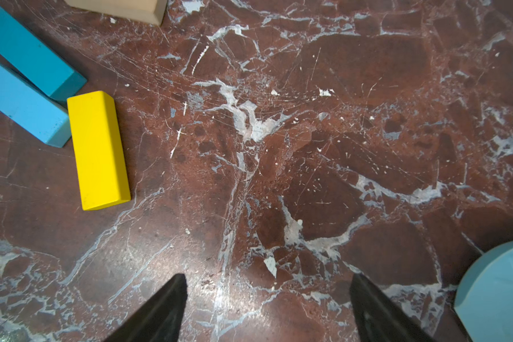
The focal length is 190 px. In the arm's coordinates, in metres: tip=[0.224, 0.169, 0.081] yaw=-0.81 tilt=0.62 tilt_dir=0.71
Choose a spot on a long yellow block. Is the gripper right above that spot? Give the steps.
Long yellow block: pixel (92, 109)
Where the gripper would land: (266, 247)
Error right in the image ~ -0.149 m
Error up in the image ~ 0.107 m
Image right, in the arm's axes = (cos(yaw), sin(yaw)) = (cos(-0.81), sin(-0.81)) = (0.689, -0.724)
Image up, in the arm's axes = (-sin(yaw), cos(yaw)) = (0.724, 0.689)
Move = error right * image right + error up * image up = -0.149 * (0.689, -0.724) + 0.107 * (0.724, 0.689) = (-0.025, 0.182) m
Goal = tip + move = (0.224, 0.169) + (-0.025, 0.182) = (0.199, 0.351) m
Distance to move = sqrt((-0.025)**2 + 0.182**2) = 0.184 m
Lined up (within 0.02 m)? 0.184 >= 0.02, so no
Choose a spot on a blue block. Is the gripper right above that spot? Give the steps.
Blue block: pixel (42, 68)
Where the gripper would land: (266, 247)
Error right in the image ~ -0.194 m
Error up in the image ~ 0.141 m
Image right, in the arm's axes = (cos(yaw), sin(yaw)) = (cos(-0.81), sin(-0.81)) = (0.689, -0.724)
Image up, in the arm's axes = (-sin(yaw), cos(yaw)) = (0.724, 0.689)
Move = error right * image right + error up * image up = -0.194 * (0.689, -0.724) + 0.141 * (0.724, 0.689) = (-0.032, 0.238) m
Goal = tip + move = (0.224, 0.169) + (-0.032, 0.238) = (0.192, 0.407) m
Distance to move = sqrt((-0.032)**2 + 0.238**2) = 0.240 m
Lined up (within 0.02 m)? 0.240 >= 0.02, so no
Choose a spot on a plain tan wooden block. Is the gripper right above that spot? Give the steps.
Plain tan wooden block: pixel (137, 12)
Where the gripper would land: (266, 247)
Error right in the image ~ -0.128 m
Error up in the image ~ 0.208 m
Image right, in the arm's axes = (cos(yaw), sin(yaw)) = (cos(-0.81), sin(-0.81)) = (0.689, -0.724)
Image up, in the arm's axes = (-sin(yaw), cos(yaw)) = (0.724, 0.689)
Move = error right * image right + error up * image up = -0.128 * (0.689, -0.724) + 0.208 * (0.724, 0.689) = (0.062, 0.236) m
Goal = tip + move = (0.224, 0.169) + (0.062, 0.236) = (0.286, 0.405) m
Distance to move = sqrt(0.062**2 + 0.236**2) = 0.244 m
Lined up (within 0.02 m)? 0.244 >= 0.02, so no
